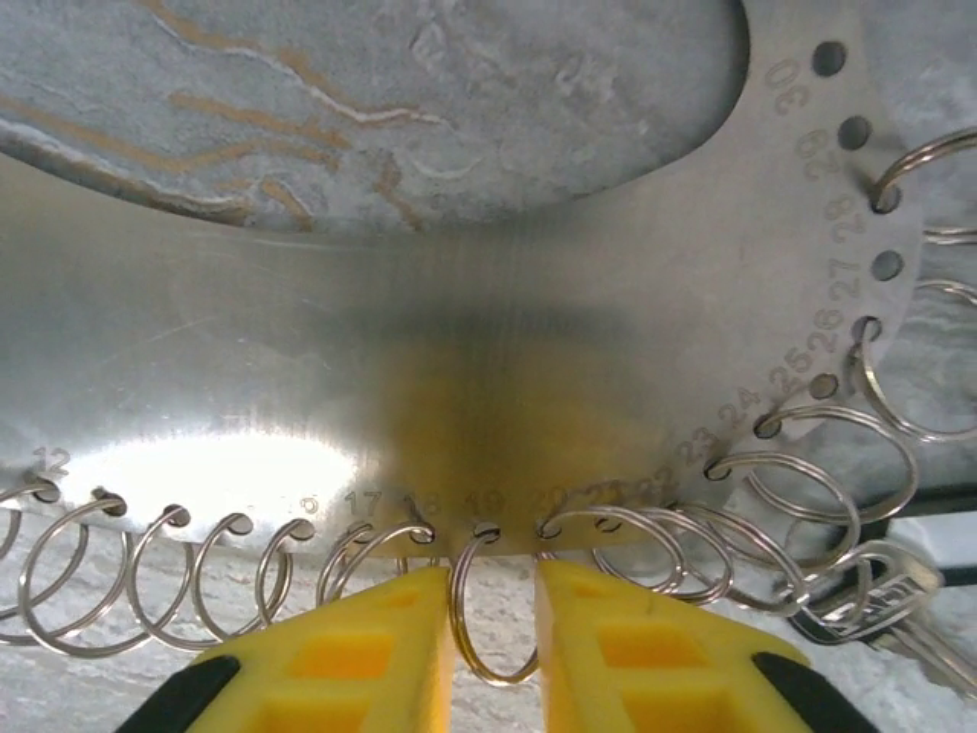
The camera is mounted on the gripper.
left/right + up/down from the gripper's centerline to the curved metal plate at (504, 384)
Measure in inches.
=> That's 0.0 inches to the right and 1.2 inches up.
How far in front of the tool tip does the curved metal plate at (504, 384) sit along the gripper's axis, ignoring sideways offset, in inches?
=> The curved metal plate at (504, 384) is 0.4 inches ahead.
